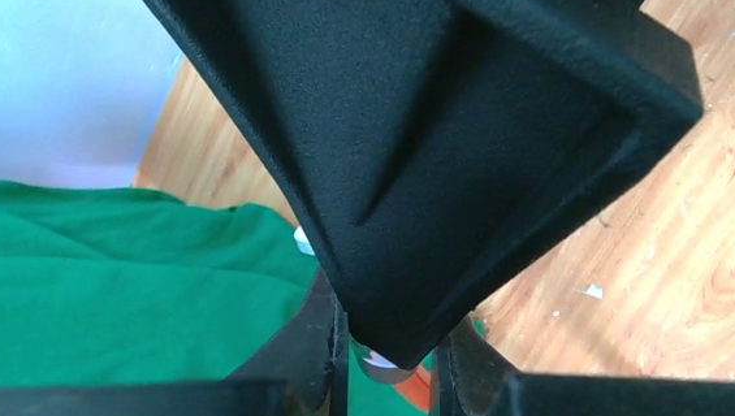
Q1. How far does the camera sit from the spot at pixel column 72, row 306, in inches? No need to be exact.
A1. About 13 in.

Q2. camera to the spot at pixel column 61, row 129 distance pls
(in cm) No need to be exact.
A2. Estimated at 57 cm.

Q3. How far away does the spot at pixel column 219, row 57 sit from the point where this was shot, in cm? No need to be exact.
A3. It's 7 cm away.

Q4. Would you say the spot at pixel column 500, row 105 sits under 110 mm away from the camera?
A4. Yes

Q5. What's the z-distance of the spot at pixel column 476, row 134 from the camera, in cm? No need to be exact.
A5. About 7 cm.

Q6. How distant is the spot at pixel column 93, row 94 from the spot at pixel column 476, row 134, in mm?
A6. Looks like 590 mm.

